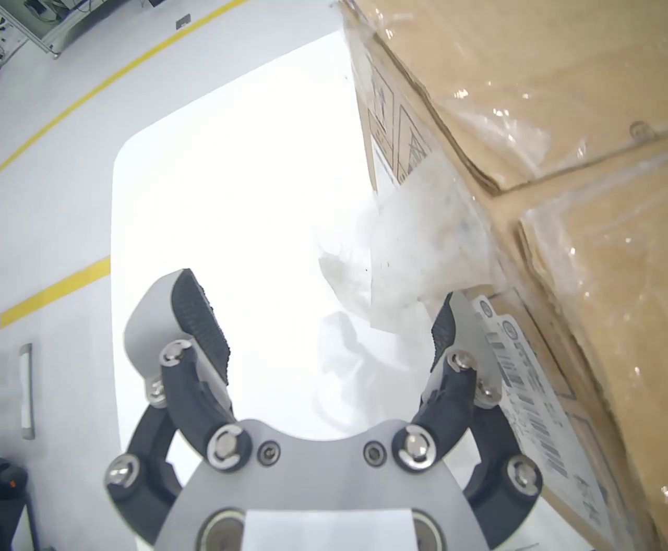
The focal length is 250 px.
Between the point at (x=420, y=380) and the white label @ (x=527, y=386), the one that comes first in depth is the white label @ (x=527, y=386).
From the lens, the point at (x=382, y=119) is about 4.6 inches away.
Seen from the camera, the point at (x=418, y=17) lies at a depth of 3.4 inches.
